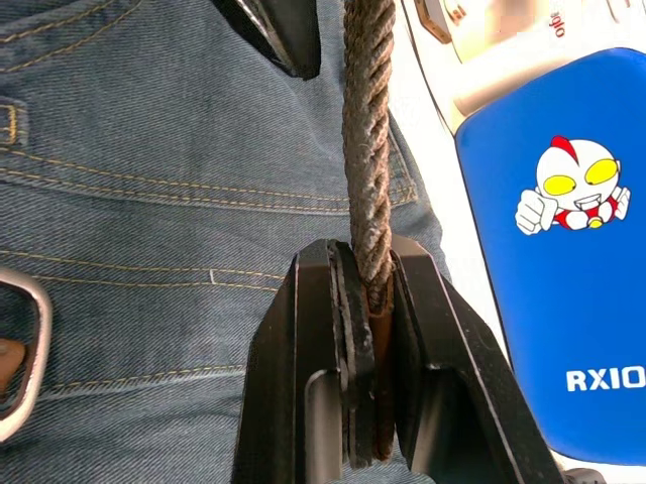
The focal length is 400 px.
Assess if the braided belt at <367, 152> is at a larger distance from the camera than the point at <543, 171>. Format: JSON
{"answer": false}

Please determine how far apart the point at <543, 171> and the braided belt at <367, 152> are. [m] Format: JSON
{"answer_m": 0.403}

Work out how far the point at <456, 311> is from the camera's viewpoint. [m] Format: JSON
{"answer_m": 0.065}

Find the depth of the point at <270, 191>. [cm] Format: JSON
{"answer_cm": 19.6}

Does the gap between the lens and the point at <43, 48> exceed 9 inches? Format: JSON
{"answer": false}

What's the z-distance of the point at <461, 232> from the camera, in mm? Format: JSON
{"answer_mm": 421}

